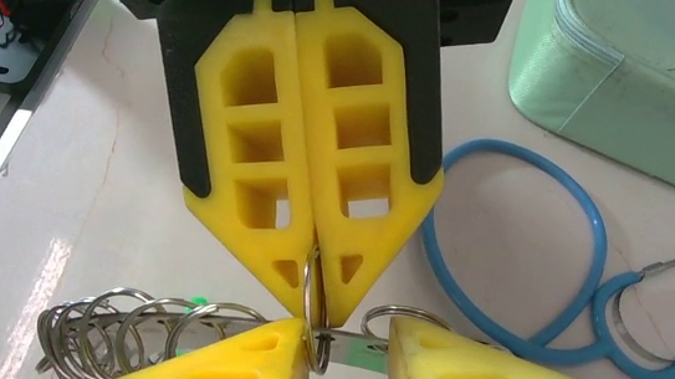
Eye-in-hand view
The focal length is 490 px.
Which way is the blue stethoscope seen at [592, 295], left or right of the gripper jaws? Looks like right.
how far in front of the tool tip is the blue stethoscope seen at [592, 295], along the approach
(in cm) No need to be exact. 18 cm in the pointing direction.
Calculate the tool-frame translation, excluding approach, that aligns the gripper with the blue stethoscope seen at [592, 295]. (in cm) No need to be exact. The gripper should go 16 cm right and 15 cm down.
